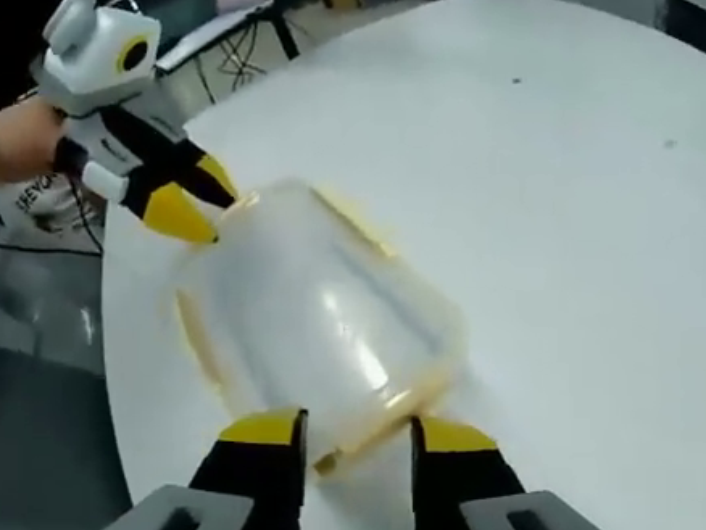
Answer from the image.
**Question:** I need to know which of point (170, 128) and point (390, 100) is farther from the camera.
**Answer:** Point (390, 100) is further.

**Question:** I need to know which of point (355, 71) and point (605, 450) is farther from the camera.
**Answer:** Point (355, 71) is further.

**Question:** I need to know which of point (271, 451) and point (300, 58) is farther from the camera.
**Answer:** Point (300, 58) is further.

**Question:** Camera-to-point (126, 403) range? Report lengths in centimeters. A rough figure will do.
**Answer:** Depth: 25 cm.

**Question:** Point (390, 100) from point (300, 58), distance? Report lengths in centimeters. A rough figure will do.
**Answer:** About 38 cm, straight-line.

